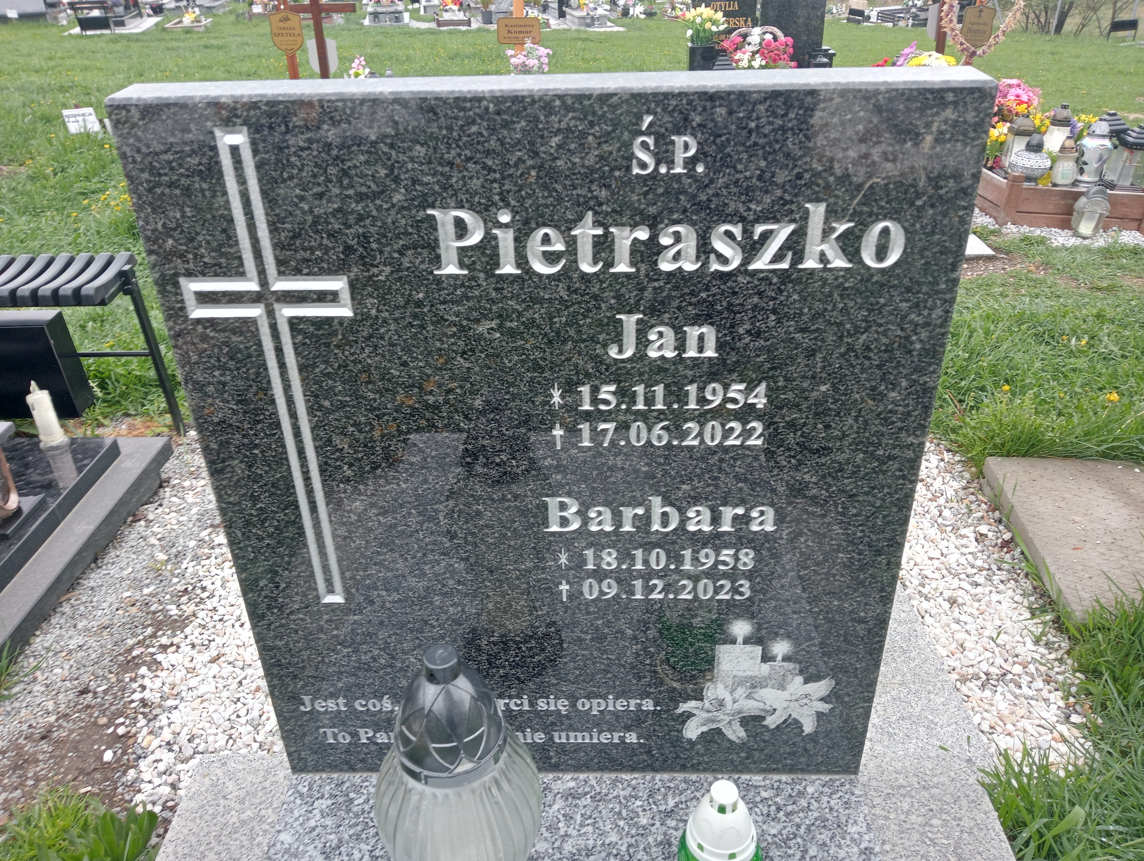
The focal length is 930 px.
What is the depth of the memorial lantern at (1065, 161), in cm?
366.6
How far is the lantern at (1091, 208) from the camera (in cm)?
356.8
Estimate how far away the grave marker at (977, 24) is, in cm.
581.1
